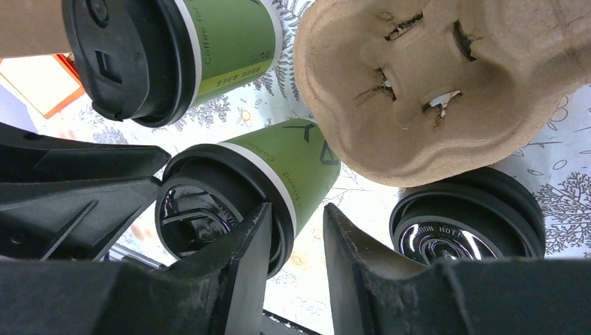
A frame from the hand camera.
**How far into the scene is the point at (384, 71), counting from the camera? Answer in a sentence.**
From where the picture was taken, the point at (384, 71) is about 17.6 centimeters away.

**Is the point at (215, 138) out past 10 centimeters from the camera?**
yes

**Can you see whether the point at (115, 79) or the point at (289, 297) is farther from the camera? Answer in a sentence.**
Looking at the point at (115, 79) and the point at (289, 297), the one further back is the point at (289, 297).

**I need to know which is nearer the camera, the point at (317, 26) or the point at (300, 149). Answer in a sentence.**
In the comparison between the point at (317, 26) and the point at (300, 149), the closer to the camera is the point at (317, 26).

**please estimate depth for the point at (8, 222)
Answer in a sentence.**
The camera is separated from the point at (8, 222) by 16.4 centimeters.

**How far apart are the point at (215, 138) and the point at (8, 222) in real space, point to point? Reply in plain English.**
Straight-line distance, the point at (215, 138) to the point at (8, 222): 18.6 centimeters.

